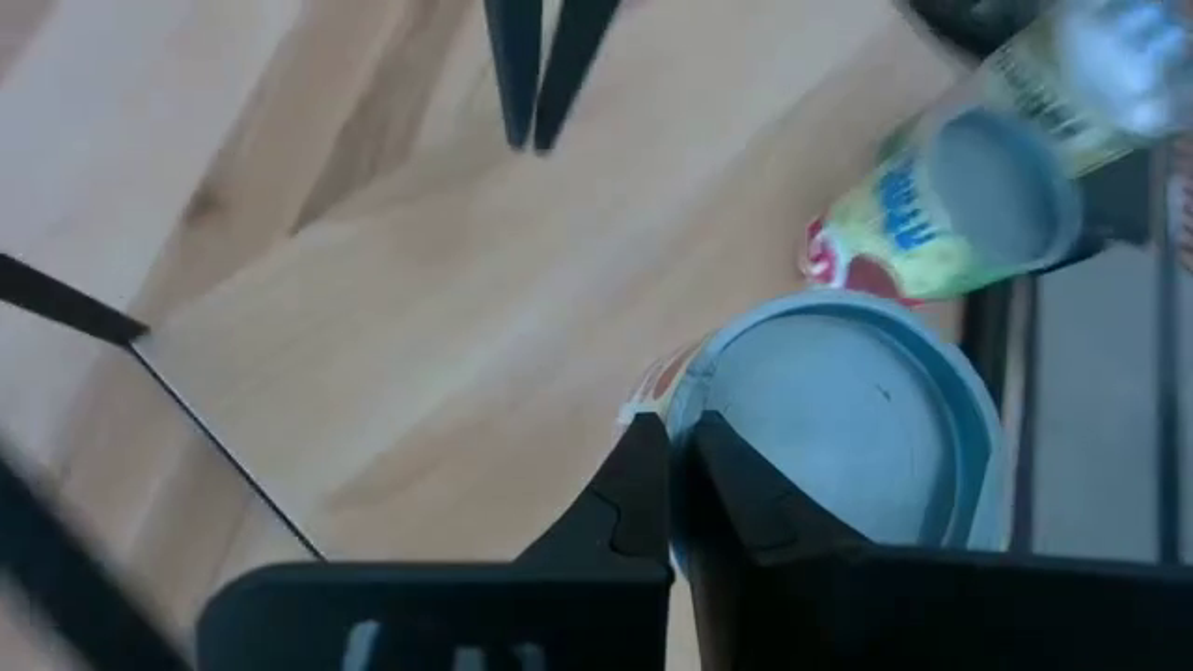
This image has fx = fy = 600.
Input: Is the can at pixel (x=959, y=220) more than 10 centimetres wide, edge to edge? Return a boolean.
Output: False
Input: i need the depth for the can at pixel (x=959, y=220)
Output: Roughly 19.6 centimetres.
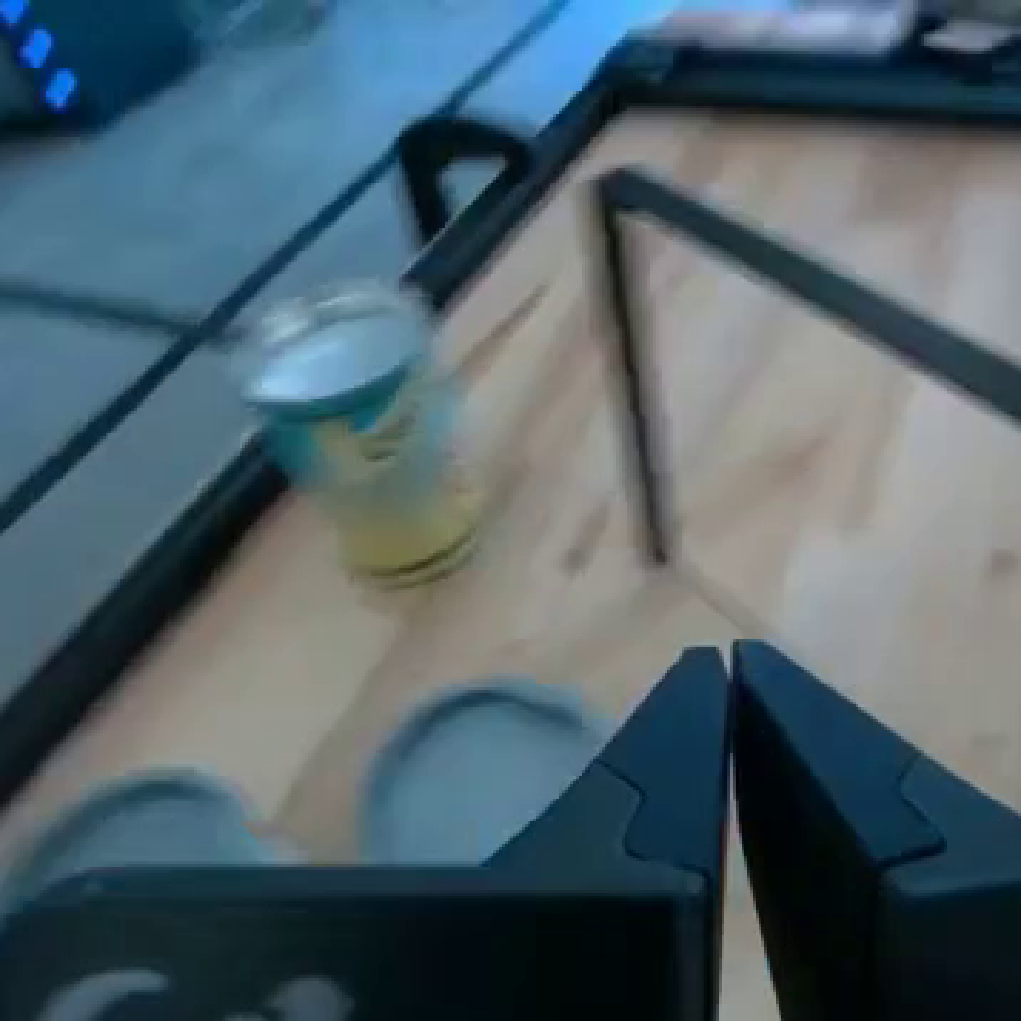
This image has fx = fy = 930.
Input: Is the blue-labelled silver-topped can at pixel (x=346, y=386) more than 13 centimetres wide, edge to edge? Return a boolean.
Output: False
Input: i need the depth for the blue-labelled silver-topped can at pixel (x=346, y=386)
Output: Roughly 30.5 centimetres.
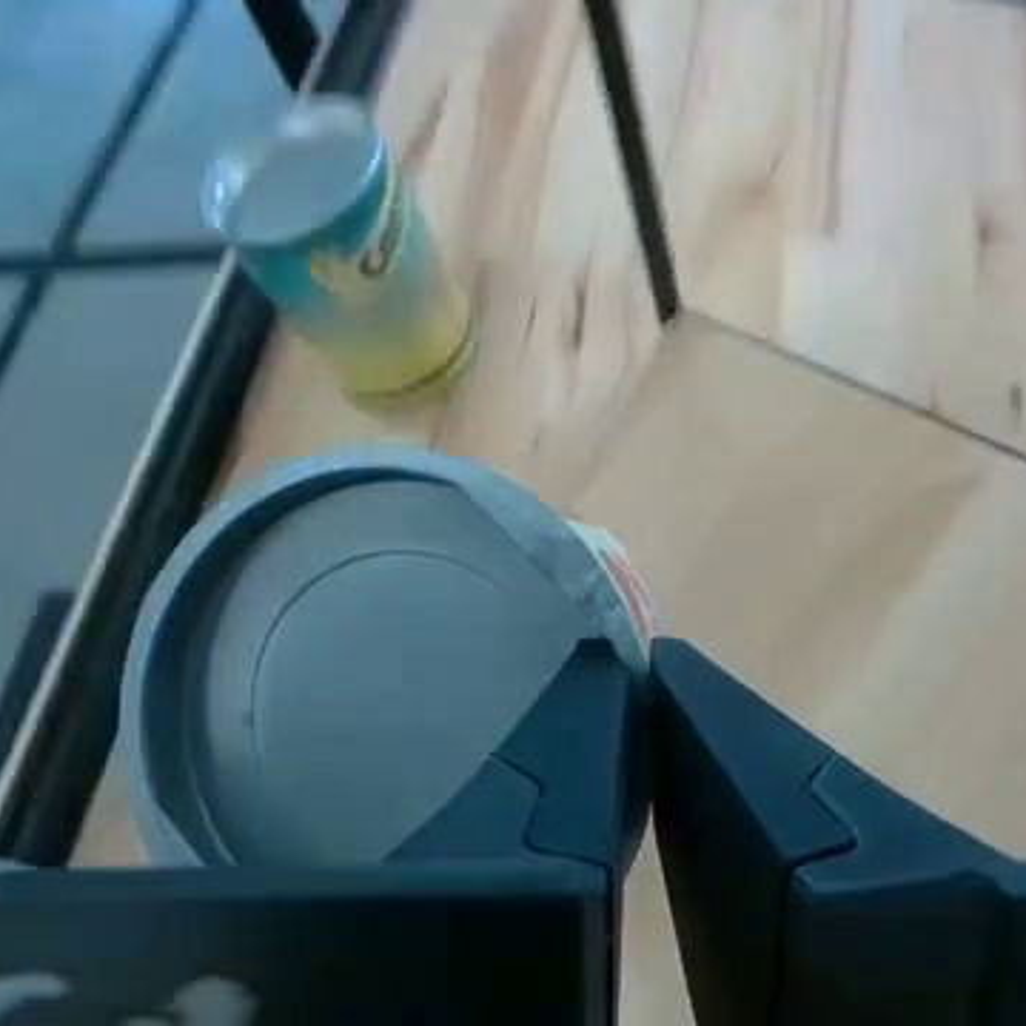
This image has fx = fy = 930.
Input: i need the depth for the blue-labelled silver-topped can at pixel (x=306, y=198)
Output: Roughly 30.8 centimetres.
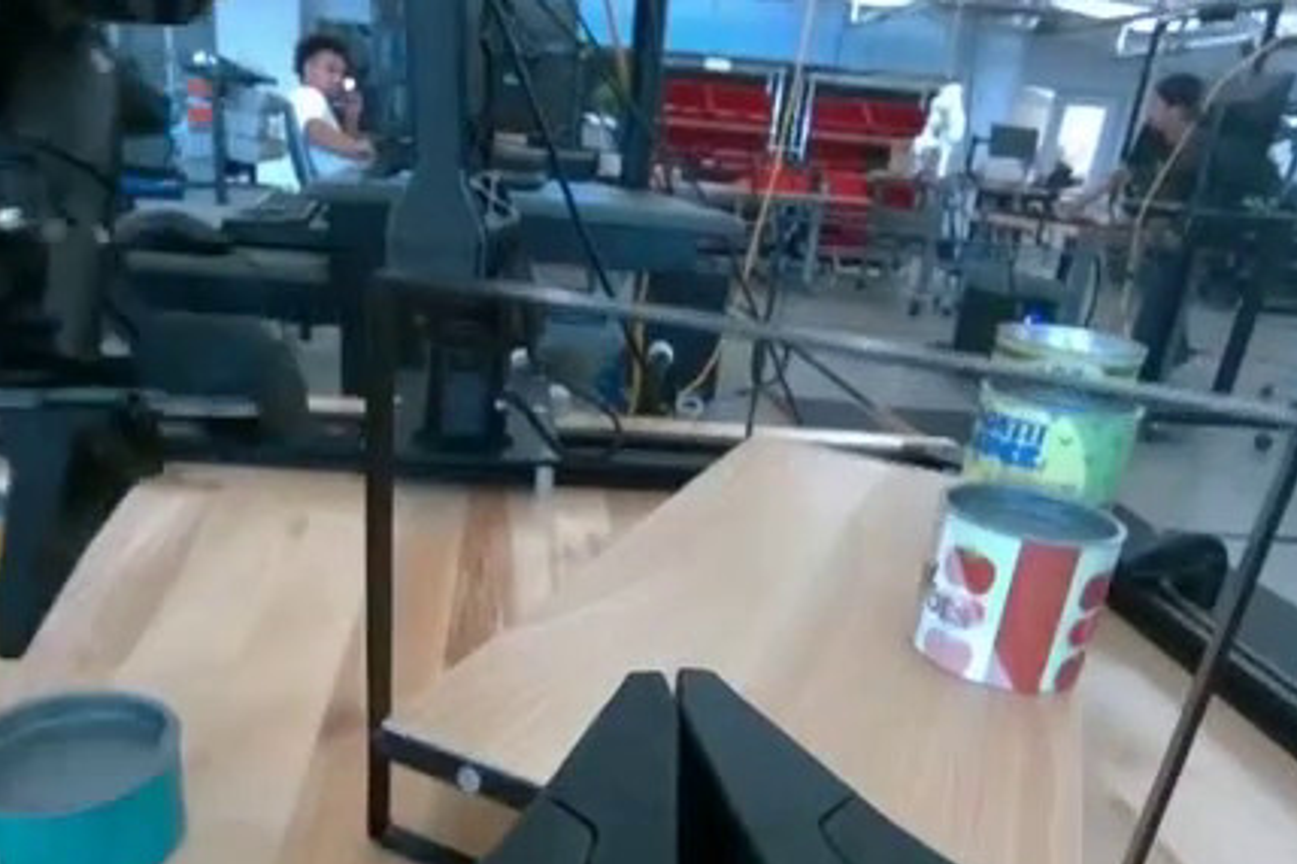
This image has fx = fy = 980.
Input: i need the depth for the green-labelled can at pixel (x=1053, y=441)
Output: Roughly 39.5 centimetres.
